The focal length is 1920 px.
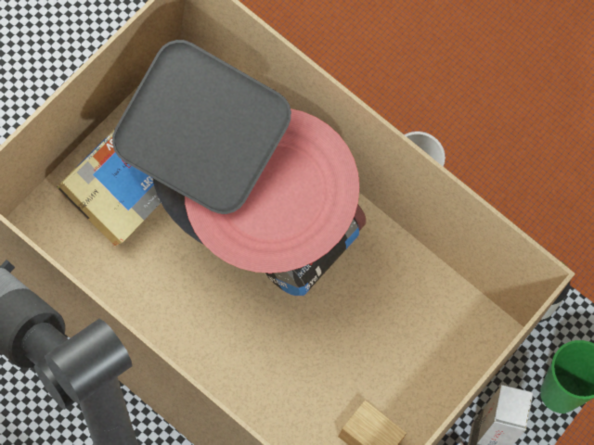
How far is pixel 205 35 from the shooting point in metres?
2.459

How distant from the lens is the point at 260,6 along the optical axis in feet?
11.329

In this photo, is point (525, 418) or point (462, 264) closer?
point (525, 418)

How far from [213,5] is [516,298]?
52.6cm

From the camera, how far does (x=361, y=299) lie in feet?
8.006

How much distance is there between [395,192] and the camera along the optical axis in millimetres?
2415

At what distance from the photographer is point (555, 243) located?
335.3cm

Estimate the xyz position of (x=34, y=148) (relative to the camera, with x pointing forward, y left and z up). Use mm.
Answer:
(2328, 317, 89)

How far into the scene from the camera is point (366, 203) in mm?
2488

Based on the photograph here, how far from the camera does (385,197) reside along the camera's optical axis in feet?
8.027

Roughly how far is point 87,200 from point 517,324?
56.7 cm

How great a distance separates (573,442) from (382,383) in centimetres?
91.2

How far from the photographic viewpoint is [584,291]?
10.913 feet

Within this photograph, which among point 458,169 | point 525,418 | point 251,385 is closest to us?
point 525,418

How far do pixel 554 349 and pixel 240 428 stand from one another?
49.7 centimetres

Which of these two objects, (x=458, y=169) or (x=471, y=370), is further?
(x=458, y=169)

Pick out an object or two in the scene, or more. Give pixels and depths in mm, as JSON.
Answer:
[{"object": "tray", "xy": [201, 127], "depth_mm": 2309}, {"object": "plate", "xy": [288, 203], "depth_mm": 2326}]

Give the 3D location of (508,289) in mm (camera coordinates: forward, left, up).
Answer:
(2400, -264, -84)
